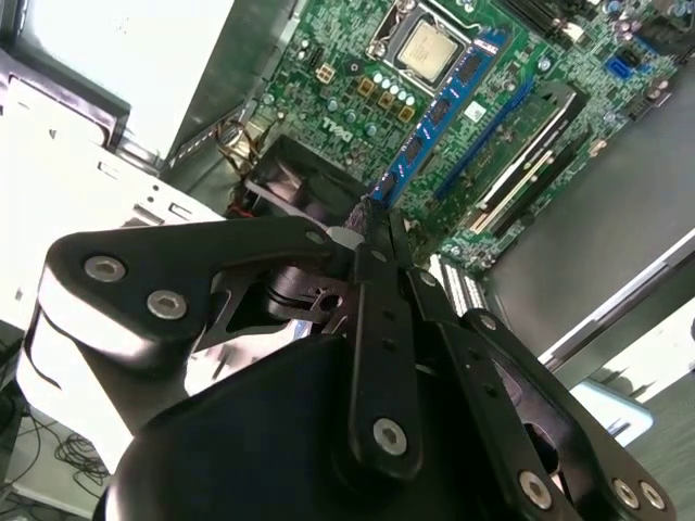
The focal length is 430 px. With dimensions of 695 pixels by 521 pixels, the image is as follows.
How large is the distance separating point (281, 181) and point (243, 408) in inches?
7.56

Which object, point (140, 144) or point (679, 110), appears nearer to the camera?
point (140, 144)

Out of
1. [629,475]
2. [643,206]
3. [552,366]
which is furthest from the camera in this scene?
[643,206]

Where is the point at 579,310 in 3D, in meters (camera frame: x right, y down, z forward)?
(0.150, 0.034, 0.274)

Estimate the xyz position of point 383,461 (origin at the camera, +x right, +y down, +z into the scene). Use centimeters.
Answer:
(0.5, 2.9, 6.1)

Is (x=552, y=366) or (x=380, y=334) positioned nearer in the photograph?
(x=380, y=334)

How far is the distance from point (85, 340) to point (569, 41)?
1.068 feet

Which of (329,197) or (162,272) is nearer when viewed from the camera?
(162,272)

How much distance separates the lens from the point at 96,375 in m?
0.069

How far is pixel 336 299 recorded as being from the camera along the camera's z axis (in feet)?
0.382

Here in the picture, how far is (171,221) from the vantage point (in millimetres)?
216

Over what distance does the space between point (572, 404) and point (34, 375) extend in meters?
0.116

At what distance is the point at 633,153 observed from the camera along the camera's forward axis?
0.303 m

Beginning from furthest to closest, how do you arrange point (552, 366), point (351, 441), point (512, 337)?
point (552, 366), point (512, 337), point (351, 441)

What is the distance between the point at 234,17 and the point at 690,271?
0.810 feet

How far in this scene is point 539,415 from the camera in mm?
100

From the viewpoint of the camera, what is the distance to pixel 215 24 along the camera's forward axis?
0.183 meters

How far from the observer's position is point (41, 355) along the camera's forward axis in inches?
3.09

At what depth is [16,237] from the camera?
43.1cm

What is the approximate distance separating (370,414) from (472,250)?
0.339m

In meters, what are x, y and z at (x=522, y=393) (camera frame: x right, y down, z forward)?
(0.043, 0.033, 0.104)

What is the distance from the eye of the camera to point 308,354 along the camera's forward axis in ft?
0.269

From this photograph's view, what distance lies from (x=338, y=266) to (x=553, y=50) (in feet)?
0.921
